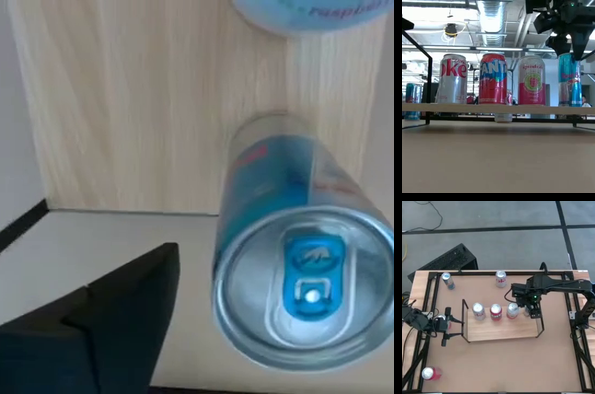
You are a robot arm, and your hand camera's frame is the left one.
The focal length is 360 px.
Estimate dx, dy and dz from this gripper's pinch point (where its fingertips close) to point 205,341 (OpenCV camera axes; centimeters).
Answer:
(-2.2, 9.7, 18.0)

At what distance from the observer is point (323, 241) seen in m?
0.08

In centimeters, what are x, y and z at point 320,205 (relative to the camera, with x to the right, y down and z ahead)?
(2.9, 0.2, 7.9)

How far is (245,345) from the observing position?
0.302ft

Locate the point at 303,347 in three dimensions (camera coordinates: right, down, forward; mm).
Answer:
(28, 40, 89)

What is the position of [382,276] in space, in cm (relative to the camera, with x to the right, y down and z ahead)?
(4.5, 2.0, 8.0)

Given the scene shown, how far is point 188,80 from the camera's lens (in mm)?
174

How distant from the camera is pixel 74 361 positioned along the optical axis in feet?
0.19

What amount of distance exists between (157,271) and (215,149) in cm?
10.7

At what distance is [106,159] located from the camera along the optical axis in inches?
7.61

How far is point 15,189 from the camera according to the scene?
0.26 meters

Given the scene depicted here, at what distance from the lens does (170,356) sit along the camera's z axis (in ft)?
0.97

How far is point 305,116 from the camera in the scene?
17.2 cm

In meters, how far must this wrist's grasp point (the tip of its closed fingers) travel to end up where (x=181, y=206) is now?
0.10

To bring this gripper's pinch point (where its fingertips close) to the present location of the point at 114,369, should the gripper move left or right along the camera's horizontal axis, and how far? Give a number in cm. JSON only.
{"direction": "left", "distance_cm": 4.5}

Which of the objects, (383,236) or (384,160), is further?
(384,160)

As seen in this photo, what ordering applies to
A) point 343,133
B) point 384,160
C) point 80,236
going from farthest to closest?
point 80,236 > point 384,160 > point 343,133

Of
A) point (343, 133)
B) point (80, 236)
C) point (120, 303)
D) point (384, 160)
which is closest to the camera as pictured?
point (120, 303)

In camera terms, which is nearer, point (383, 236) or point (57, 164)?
point (383, 236)

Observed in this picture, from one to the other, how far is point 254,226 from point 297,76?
0.11 metres

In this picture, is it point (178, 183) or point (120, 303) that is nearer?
point (120, 303)

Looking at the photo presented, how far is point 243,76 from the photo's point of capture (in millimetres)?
170

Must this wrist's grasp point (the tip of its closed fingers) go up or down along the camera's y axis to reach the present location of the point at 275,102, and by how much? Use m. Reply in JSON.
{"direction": "up", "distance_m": 0.066}

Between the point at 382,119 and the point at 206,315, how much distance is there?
7.58 inches

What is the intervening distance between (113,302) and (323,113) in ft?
0.46

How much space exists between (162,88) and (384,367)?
11.29 inches

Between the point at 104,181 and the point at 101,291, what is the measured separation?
0.13 metres
